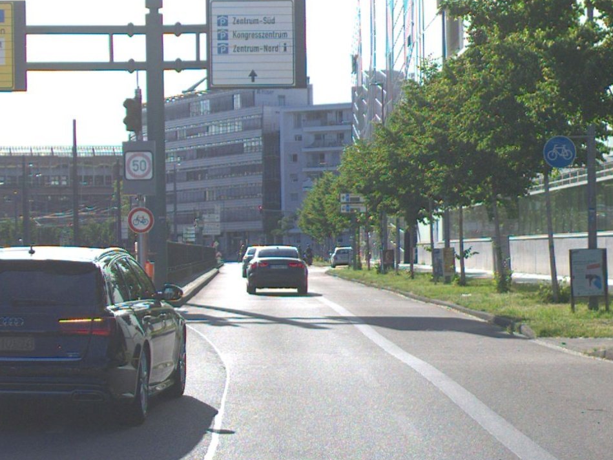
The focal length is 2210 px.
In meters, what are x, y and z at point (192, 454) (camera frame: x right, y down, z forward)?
(-0.84, 1.63, 16.21)

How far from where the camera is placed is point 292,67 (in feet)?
186

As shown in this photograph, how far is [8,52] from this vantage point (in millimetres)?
56416

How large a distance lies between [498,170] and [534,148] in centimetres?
861

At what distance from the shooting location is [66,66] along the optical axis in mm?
56901

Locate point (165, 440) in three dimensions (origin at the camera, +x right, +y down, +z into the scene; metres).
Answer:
(-1.11, 1.64, 17.41)

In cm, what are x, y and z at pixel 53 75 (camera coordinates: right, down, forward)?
(-650, -396, 5719)

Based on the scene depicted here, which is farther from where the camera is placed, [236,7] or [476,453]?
[236,7]

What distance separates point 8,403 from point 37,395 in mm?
225

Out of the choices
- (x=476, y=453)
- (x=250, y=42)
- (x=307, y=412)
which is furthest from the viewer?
(x=250, y=42)

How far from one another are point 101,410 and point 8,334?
2.95 feet

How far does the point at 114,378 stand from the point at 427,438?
8.73 feet

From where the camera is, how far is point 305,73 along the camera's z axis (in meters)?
56.6

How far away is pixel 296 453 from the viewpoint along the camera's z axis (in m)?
16.2

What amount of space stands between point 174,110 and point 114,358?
34.1 m

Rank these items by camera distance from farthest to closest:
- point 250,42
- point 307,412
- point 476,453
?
1. point 250,42
2. point 307,412
3. point 476,453

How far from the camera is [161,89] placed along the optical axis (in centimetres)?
5108

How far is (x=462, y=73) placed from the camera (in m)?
64.8

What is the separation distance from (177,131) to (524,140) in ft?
30.6

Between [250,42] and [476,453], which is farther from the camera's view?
[250,42]

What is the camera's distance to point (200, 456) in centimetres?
1607

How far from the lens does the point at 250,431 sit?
18.1 m
